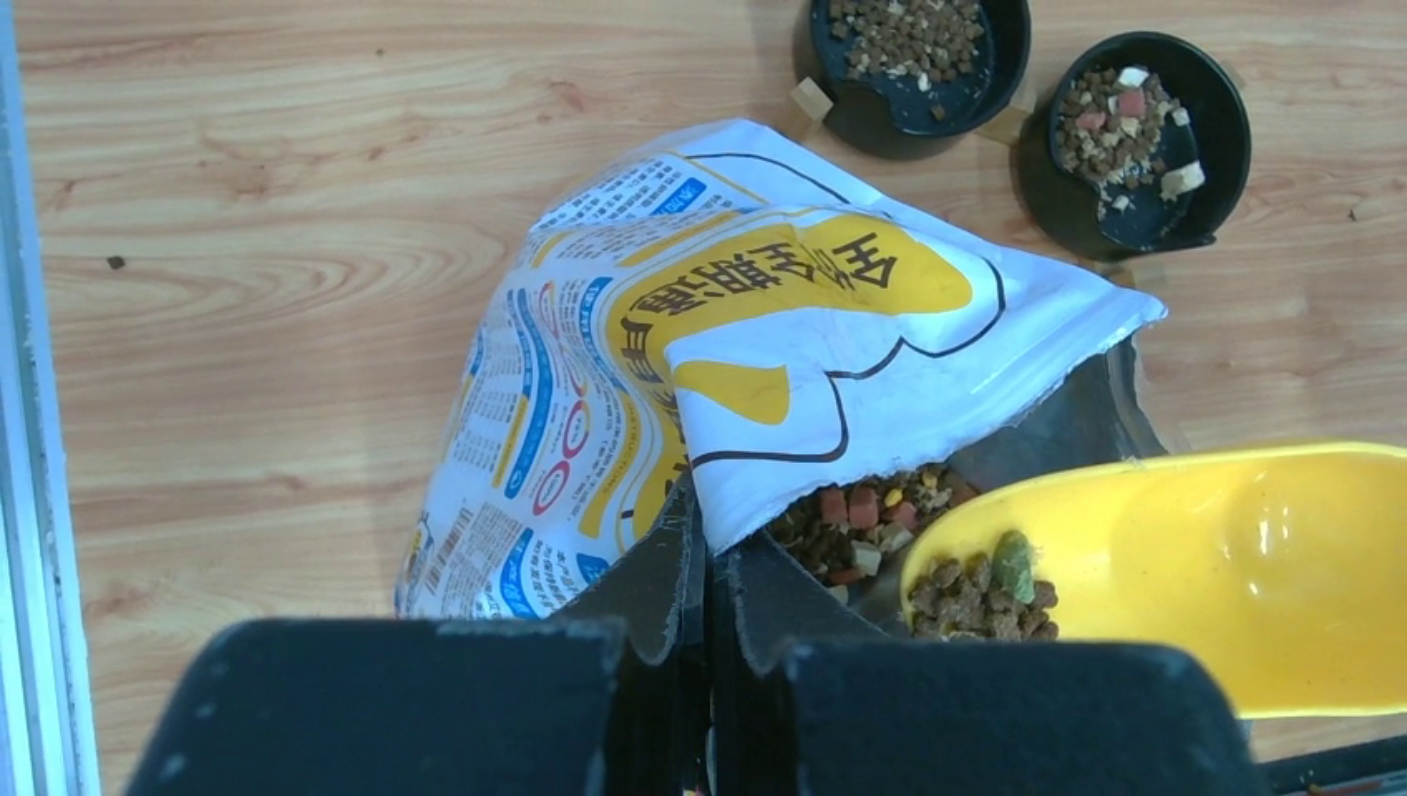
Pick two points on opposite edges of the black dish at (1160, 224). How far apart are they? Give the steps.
Physical span ≈ 13.1 cm
Opposite edges: (1016, 164), (1248, 126)
Apparent span = sqrt((1248 - 1016)^2 + (164 - 126)^2) = 235 px
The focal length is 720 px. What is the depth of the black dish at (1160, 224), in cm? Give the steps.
Distance = focal length * physical span / apparent span = 720 * 13.1 / 235 = 40.1 cm
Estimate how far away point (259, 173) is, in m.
0.395
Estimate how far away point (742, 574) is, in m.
0.095
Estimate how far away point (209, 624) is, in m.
0.387
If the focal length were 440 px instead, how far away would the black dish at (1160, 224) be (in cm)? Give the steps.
Distance = focal length * physical span / apparent span = 440 * 13.1 / 235 = 24.5 cm
